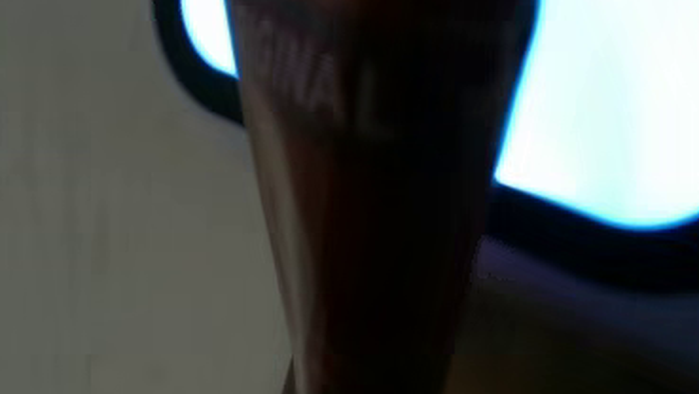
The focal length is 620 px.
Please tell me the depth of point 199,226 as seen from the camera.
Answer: 0.199 m
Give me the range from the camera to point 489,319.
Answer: 0.164 m
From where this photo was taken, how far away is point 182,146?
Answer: 0.178 m
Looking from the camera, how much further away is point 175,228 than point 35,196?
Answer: 0.031 m
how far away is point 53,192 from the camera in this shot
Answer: 0.166 m
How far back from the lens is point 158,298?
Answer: 0.207 m
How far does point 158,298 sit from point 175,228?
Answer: 0.030 m
